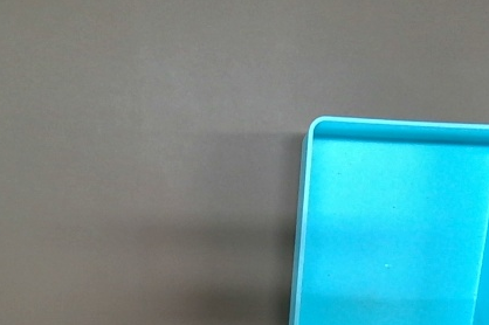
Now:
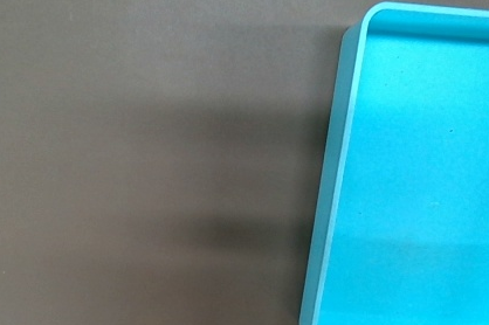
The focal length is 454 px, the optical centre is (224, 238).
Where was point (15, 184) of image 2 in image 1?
[46, 258]
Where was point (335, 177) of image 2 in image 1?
[299, 240]
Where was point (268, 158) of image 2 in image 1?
[251, 232]
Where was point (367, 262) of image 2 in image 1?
[339, 317]
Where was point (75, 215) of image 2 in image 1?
[94, 283]
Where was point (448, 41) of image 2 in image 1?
[381, 141]
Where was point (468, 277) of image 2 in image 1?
out of view
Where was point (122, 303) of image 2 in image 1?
out of view
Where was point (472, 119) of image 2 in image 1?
[408, 198]
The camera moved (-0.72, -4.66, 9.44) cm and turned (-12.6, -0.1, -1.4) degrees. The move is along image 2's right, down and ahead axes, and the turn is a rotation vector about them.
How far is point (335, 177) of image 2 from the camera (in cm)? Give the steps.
Same point in image 1: (299, 240)
Lens distortion: small
Without the rotation = (299, 240) rotated by (12.6, 0.1, 1.4) degrees = (303, 141)
Shift in y = 141 − 177 = -36 px
Pixels from centre = 141 − 238 = -97 px
Depth = (focal length × move down − pixels from centre × move ahead) / shift = (454 × (-4.66) − (-97) × 9.44) / (-36) = (-2115.64 − (-915.68)) / (-36) = -1199.96 / (-36) = 33.3 cm
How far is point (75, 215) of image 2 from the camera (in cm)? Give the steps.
Same point in image 1: (94, 283)
Lens distortion: small
Without the rotation = (94, 283) rotated by (12.6, 0.1, 1.4) degrees = (95, 180)
Shift in y = 180 − 215 = -35 px
Pixels from centre = 180 − 238 = -58 px
Depth = (focal length × move down − pixels from centre × move ahead) / shift = (454 × (-4.66) − (-58) × 9.44) / (-35) = (-2115.64 − (-547.52)) / (-35) = -1568.12 / (-35) = 44.8 cm
